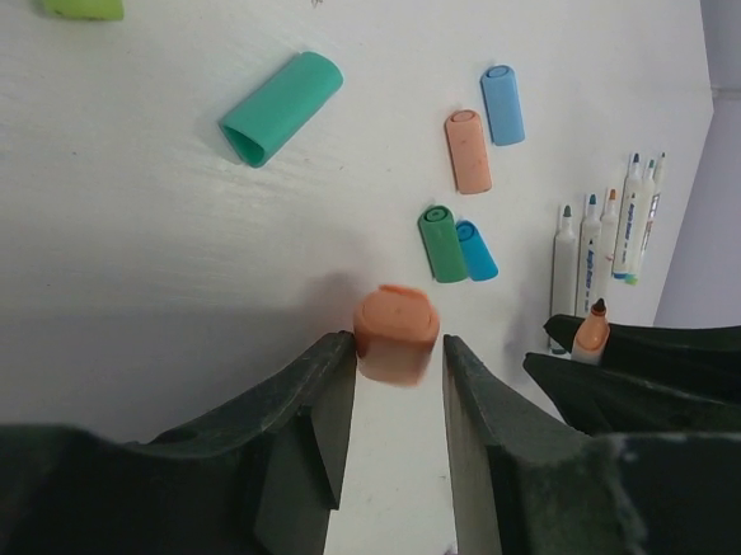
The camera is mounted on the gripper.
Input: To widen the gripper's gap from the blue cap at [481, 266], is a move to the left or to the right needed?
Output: Left.
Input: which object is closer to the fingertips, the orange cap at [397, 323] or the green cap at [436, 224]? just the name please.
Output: The orange cap.
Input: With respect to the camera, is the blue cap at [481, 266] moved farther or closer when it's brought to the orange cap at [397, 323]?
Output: Closer.
